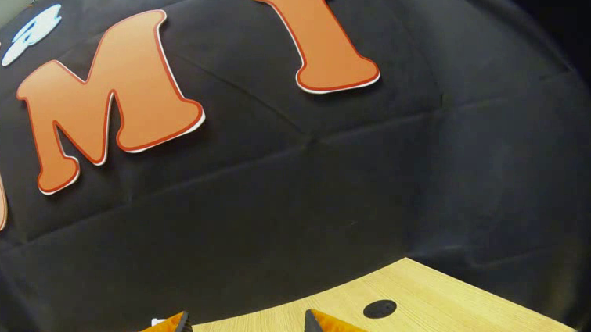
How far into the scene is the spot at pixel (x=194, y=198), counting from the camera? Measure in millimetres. Looking through the camera, the spot at pixel (x=194, y=198) is about 362mm away.
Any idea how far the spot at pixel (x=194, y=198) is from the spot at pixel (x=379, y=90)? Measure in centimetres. As the crow flies, the spot at pixel (x=194, y=198) to the spot at pixel (x=379, y=90) is 38.1cm.
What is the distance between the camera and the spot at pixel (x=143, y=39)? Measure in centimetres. The distance from the camera to the spot at pixel (x=143, y=39) is 32.7cm.
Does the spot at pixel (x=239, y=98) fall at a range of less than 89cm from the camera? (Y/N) Y
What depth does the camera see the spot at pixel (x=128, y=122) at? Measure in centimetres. Along the camera's viewing axis, the spot at pixel (x=128, y=122) is 32.9cm out.
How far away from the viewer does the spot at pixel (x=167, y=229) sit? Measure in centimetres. Relative to the camera, the spot at pixel (x=167, y=229) sits at a depth of 35.4cm.
